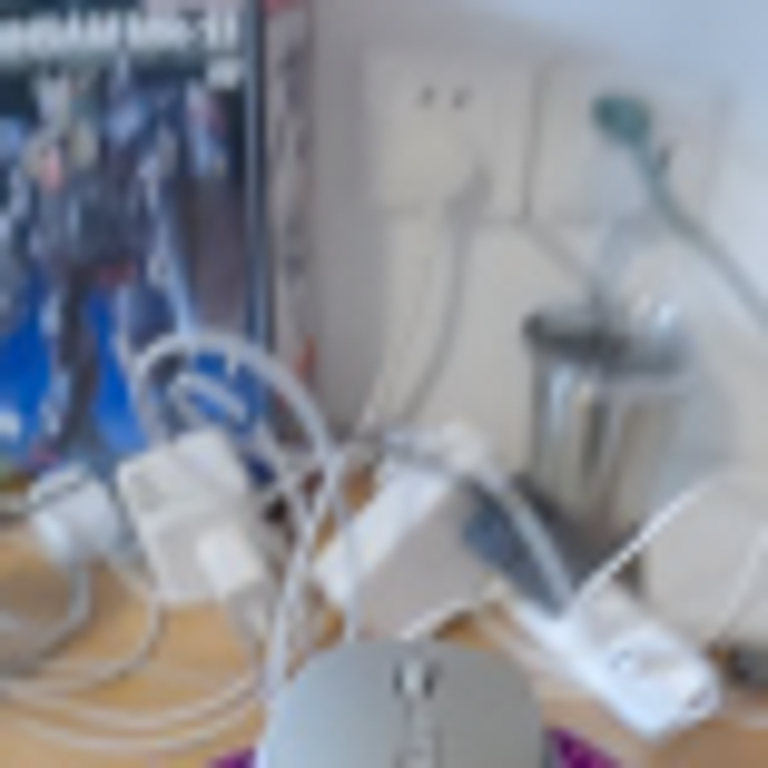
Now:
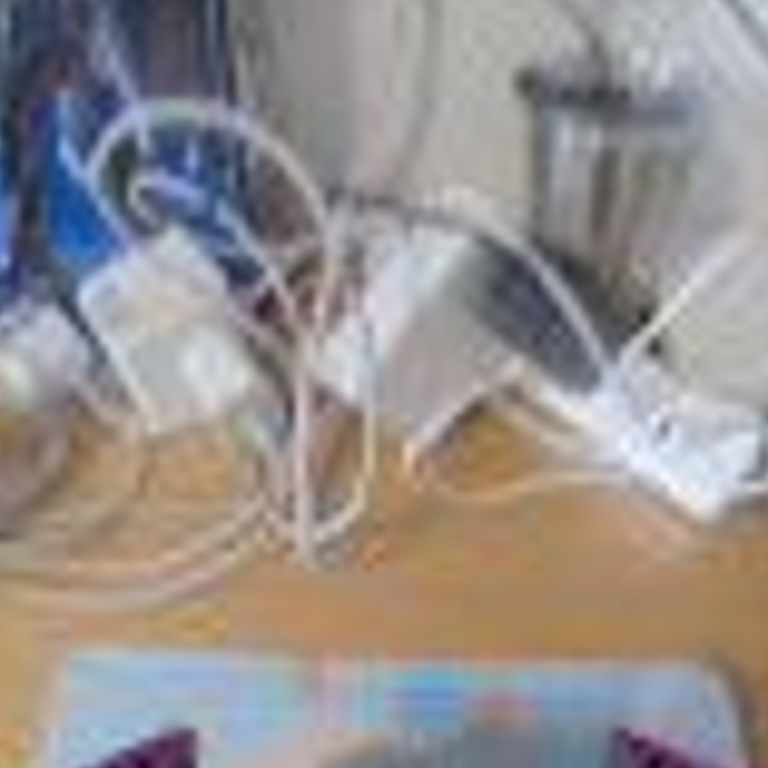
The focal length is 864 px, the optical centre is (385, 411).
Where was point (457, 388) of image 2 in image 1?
[438, 603]
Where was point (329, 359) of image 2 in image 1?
[321, 568]
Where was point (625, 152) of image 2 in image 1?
[615, 402]
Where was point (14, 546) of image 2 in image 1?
[31, 683]
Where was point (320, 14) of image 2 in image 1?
[358, 244]
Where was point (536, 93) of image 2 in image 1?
[541, 338]
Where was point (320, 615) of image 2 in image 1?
out of view
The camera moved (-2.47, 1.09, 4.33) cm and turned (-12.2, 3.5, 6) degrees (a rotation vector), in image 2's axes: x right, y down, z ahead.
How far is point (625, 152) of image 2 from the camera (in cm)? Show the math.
Match in image 1: (615, 402)
Lens distortion: too large to triangulate
Depth ≈ 34.0 cm
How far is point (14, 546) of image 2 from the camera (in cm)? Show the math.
Match in image 1: (31, 683)
Lens distortion: too large to triangulate
Depth ≈ 35.3 cm
